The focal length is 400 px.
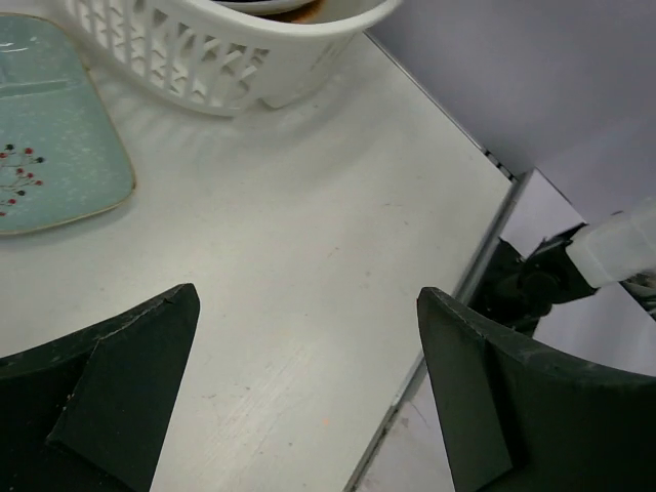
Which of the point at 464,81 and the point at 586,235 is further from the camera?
the point at 464,81

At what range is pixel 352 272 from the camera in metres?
0.469

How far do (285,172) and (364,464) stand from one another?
0.327 m

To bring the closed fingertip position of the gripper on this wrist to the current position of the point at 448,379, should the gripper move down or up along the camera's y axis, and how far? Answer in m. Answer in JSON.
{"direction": "down", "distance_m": 0.020}

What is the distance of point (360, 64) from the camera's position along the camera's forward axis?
604 millimetres

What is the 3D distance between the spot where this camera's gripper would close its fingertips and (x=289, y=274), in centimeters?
28.7

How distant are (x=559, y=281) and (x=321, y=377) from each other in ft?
0.898

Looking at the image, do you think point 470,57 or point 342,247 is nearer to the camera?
point 342,247

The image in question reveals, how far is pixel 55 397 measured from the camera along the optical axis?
2.86 inches

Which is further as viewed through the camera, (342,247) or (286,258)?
(342,247)

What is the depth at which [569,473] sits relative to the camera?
2.45 inches

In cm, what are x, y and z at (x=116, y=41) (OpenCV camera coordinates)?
(-19.9, -20.4, 38.9)

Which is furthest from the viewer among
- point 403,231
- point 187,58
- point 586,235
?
point 403,231

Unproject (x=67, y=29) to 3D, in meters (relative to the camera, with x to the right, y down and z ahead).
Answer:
(-0.269, -0.234, 0.422)

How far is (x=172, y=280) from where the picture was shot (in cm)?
38.1

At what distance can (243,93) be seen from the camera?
423 mm

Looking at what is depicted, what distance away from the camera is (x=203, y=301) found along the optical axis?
15.22 inches

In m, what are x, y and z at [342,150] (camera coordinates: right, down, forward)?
(0.030, -0.131, 0.528)

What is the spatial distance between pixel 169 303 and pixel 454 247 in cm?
48.8

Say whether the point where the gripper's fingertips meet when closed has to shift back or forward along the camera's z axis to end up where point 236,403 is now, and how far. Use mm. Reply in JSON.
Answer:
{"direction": "forward", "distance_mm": 218}

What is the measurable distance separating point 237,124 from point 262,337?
0.249 meters

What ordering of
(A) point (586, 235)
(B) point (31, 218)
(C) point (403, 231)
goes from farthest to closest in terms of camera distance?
1. (C) point (403, 231)
2. (A) point (586, 235)
3. (B) point (31, 218)

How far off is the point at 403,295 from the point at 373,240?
7.7cm

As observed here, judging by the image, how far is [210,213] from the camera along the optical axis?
1.378ft

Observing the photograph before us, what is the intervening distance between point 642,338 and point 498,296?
352 mm

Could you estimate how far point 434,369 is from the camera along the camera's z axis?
127 mm

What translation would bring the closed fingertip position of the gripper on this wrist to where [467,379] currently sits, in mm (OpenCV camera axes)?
(41, 15, -52)
